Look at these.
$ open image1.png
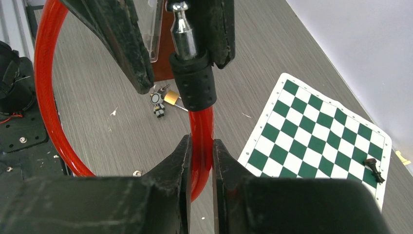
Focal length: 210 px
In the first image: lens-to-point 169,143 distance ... 17.3in
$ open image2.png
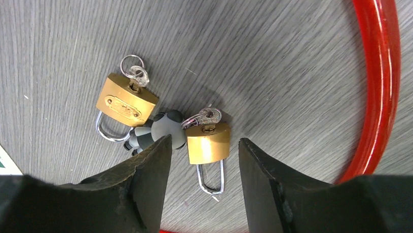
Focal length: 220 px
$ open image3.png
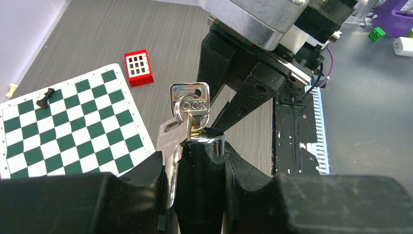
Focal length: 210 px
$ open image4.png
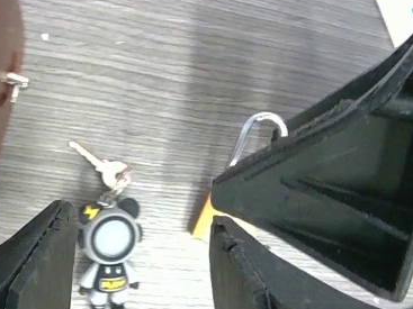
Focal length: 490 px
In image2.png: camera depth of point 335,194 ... 1.6in
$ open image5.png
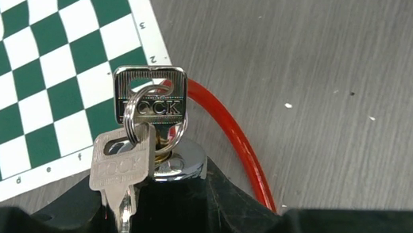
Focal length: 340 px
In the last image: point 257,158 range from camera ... 11.3in
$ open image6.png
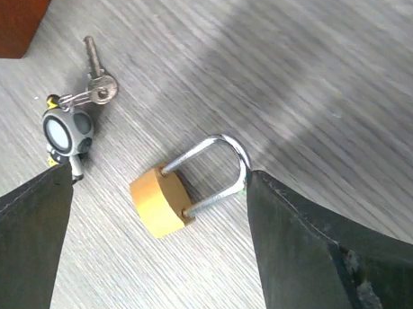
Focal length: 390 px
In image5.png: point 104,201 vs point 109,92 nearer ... Point 104,201
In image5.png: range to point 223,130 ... 11.7in
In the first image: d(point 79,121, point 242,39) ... 17.7in
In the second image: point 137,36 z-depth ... 5.4in
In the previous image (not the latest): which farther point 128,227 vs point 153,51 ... Point 153,51
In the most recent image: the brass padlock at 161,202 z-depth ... 6.7in
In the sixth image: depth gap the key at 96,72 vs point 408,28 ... 2.6in
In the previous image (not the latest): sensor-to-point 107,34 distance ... 13.2in
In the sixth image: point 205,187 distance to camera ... 7.1in
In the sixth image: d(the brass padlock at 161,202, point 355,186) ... 3.1in
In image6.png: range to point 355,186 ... 5.7in
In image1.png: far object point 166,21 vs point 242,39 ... Point 242,39
